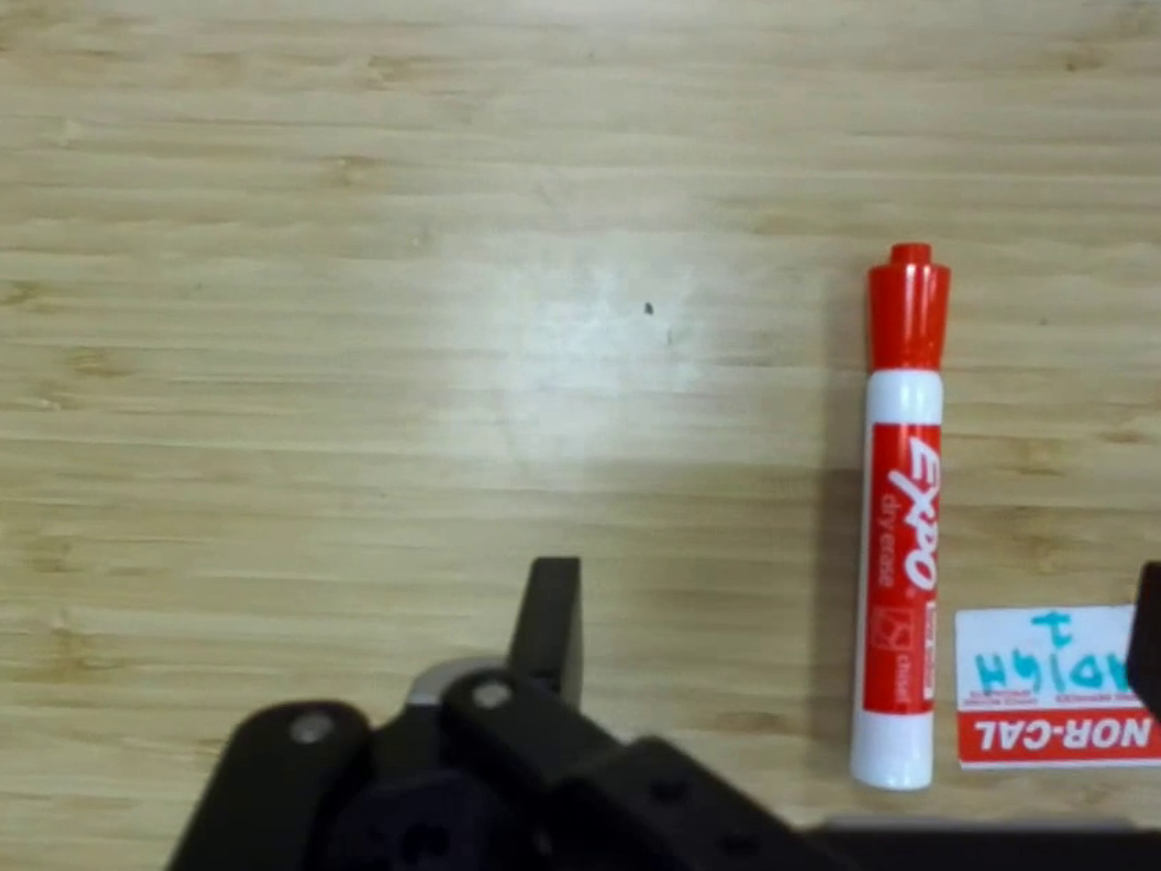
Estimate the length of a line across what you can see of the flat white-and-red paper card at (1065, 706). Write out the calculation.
True size ≈ 3.8 cm
Opposite edges: (1064, 606), (1067, 767)
Size in the image = √((1067 - 1064)² + (767 - 606)²) = 161 px
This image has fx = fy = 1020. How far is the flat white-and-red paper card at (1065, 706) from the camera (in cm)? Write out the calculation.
Depth = focal length × true size / size in the image = 1020 × 3.8 / 161 = 24.1 cm
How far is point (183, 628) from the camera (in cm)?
24.6
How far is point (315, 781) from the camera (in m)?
0.10
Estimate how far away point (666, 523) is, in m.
0.24
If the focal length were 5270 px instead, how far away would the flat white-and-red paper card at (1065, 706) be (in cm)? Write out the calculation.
Depth = focal length × true size / size in the image = 5270 × 3.8 / 161 = 124.4 cm
